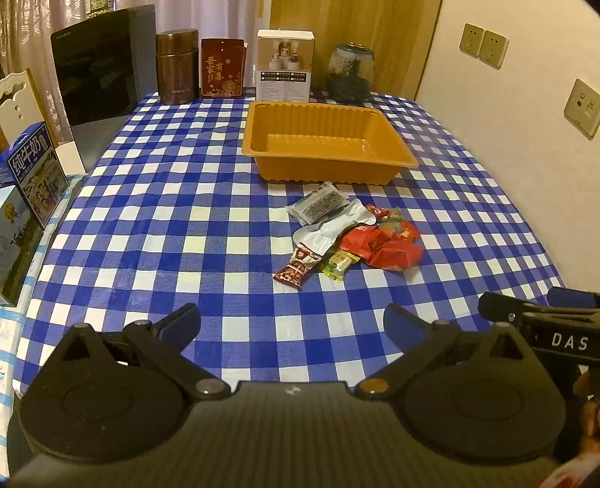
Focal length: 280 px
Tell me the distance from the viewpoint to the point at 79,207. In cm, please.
35
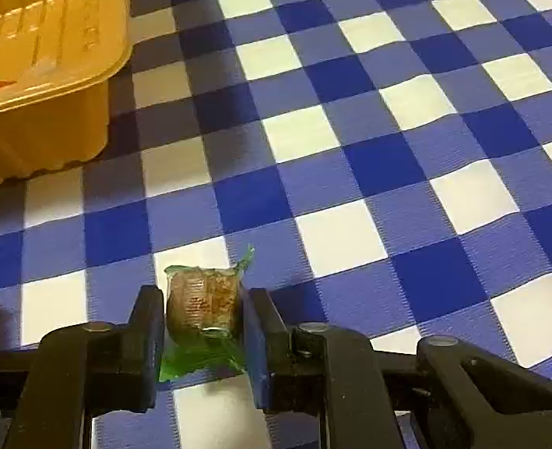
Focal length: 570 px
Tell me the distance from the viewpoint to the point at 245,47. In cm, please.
29
